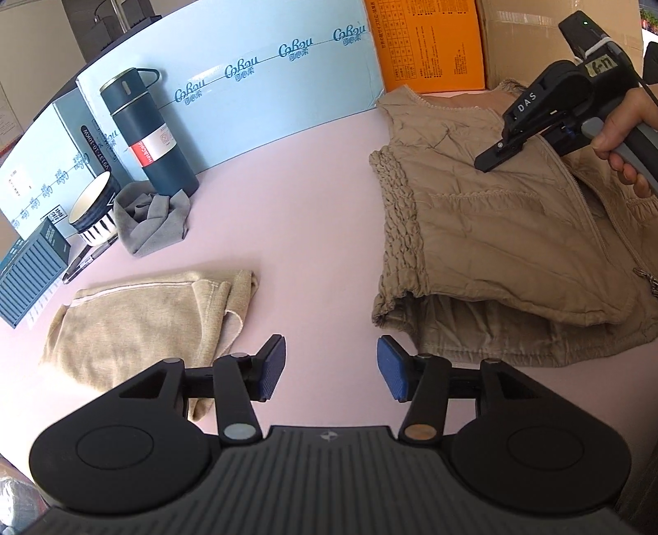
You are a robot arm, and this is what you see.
Measured from the camera, the spot at (482, 340) is seventeen centimetres away.
The depth of the spot at (459, 99) minus the depth of the spot at (290, 320) comes out to nineteen centimetres.
The distance of the spot at (482, 340) from the spot at (290, 320) is about thirteen centimetres.
The estimated distance from the spot at (459, 99) to the spot at (274, 156) is thirty-one centimetres.
Along the camera's viewing axis, the spot at (274, 156) is forty-three centimetres out.
Of the spot at (537, 123) and the spot at (548, 433), the more remote from the camera is the spot at (537, 123).
